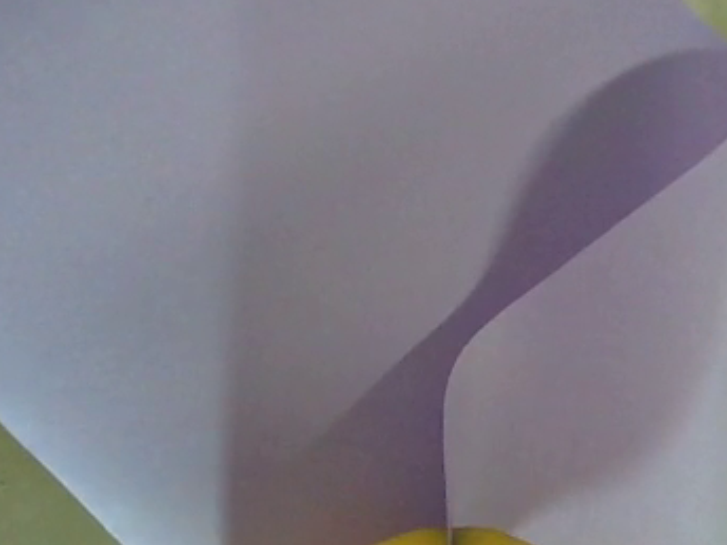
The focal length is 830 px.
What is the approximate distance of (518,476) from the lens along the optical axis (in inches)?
4.00

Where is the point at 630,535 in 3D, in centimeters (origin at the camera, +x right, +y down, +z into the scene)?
(3.5, 3.4, 10.5)

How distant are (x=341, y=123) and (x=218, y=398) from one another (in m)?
0.035

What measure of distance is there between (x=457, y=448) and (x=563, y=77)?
0.050 m

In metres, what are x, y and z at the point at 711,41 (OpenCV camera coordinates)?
(0.049, -0.033, 0.112)

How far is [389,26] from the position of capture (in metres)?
0.102

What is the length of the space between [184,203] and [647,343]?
0.061 m

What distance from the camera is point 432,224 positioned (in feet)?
0.333

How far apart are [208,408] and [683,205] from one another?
0.067 m

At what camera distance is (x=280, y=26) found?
0.099 m

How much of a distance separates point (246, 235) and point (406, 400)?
0.089 feet

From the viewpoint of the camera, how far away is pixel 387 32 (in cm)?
10.2

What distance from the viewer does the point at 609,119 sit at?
0.108 metres

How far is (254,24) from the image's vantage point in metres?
0.098

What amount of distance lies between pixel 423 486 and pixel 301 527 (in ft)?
0.050

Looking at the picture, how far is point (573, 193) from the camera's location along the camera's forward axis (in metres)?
0.106

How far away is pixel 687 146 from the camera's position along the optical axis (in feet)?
0.362

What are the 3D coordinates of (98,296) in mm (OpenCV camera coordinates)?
(-29, 3, 93)
